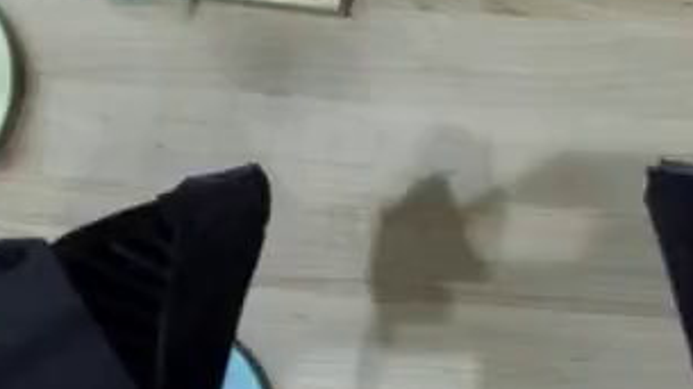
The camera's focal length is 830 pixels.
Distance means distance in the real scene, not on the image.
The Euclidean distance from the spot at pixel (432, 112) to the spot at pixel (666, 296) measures 13.7 cm.
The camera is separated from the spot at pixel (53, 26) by 42.5 cm.
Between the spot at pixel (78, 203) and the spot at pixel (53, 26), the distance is 8.9 cm.
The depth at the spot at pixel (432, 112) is 39.0 cm.
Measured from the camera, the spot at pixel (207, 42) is 41.1 cm away.
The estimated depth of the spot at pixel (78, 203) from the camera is 41.8 cm.
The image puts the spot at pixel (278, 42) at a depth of 40.5 cm.
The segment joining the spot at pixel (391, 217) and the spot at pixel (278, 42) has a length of 10.1 cm.
